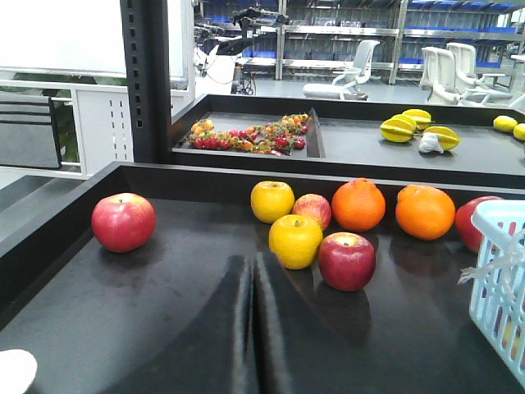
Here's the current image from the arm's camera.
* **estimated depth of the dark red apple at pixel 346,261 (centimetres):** 55.1
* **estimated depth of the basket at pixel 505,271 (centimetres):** 42.7
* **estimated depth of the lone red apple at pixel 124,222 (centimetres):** 61.1
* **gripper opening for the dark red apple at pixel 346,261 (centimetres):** 7.7
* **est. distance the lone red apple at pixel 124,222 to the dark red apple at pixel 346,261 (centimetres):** 32.9
